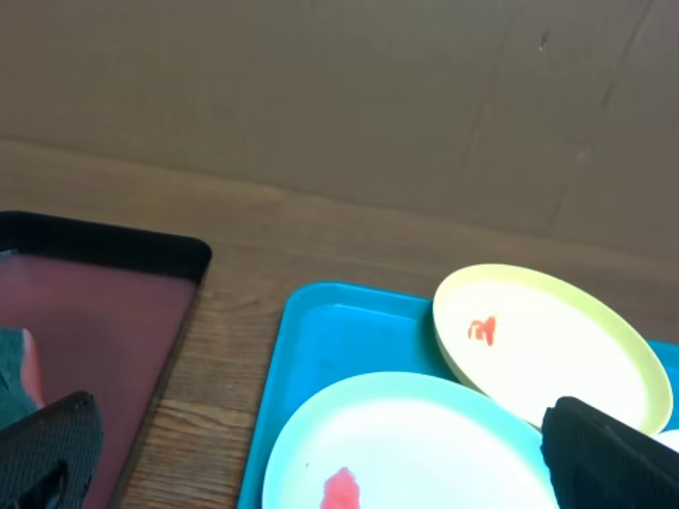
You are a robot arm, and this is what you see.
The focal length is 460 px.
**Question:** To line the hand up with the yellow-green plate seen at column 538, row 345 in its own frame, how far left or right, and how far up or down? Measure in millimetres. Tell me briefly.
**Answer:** You'd move 184 mm to the right and 171 mm down.

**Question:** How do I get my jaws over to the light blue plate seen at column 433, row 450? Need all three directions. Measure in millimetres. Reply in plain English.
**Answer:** 69 mm to the right, 165 mm down and 135 mm forward, gripper frame.

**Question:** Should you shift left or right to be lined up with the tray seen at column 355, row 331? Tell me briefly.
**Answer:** Hmm, right.

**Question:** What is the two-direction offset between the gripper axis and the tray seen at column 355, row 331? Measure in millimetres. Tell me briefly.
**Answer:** Move 26 mm to the right and 150 mm down.

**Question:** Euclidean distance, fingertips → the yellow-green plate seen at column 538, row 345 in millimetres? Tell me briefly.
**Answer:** About 354 mm.

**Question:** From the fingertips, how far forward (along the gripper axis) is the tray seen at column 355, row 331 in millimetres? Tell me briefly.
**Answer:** Estimated 241 mm.

